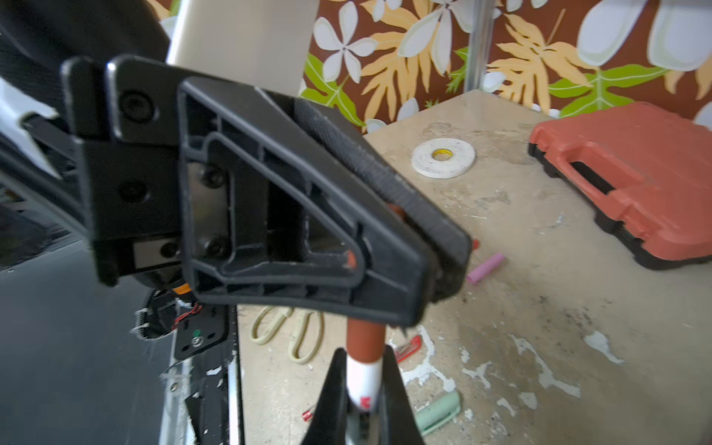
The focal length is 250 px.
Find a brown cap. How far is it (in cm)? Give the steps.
Location: (364, 342)
Endpoints: (346, 338), (384, 345)
Span in pixels = sqrt((384 - 346)**2 + (345 - 338)**2) = 39 px
Actual span ~ 1.0 cm
Distance = focal length * actual span / span in pixels = 250 * 1.0 / 39 = 6.4 cm
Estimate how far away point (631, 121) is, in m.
0.394
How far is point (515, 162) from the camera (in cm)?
46.9
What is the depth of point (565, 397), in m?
0.239
